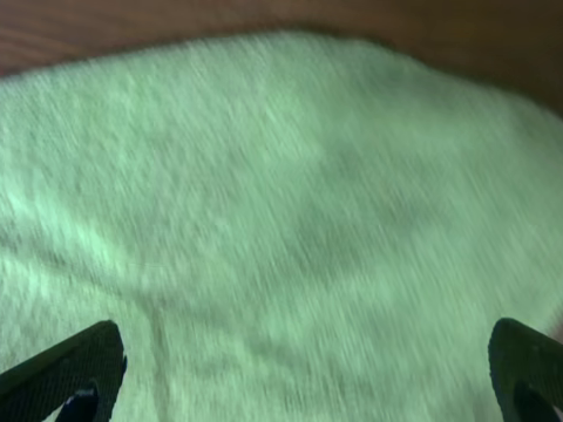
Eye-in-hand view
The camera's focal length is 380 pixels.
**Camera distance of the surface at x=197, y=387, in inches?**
8.0 inches

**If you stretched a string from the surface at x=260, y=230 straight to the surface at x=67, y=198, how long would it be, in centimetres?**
10.0 centimetres

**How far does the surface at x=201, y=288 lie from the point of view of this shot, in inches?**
7.6 inches

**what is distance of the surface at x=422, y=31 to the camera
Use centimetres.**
15.3 centimetres

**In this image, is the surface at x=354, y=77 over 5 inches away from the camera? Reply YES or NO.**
YES

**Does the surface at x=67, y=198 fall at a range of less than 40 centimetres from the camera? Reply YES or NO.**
YES

